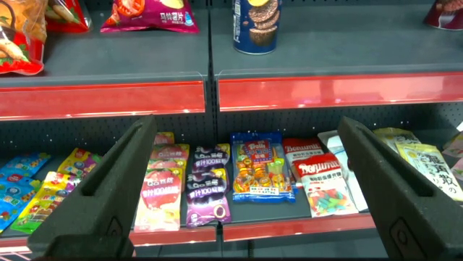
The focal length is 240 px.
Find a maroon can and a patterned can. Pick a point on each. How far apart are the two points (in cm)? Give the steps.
Maroon can: at (444, 17), depth ≈ 42.1 cm
Patterned can: at (256, 13), depth ≈ 31.3 cm
Difference in the image plane ≈ 35.7 cm
Depth difference = 42.1 − 31.3 = 10.8 cm
Straight-line distance = √(difference in the image plane² + depth difference²) = √(35.7² + 10.8²) = 37.3 cm
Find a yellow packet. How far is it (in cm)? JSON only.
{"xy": [422, 155], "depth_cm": 70.4}
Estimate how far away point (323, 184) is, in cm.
63.2
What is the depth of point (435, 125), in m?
0.84
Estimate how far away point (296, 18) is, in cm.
46.9
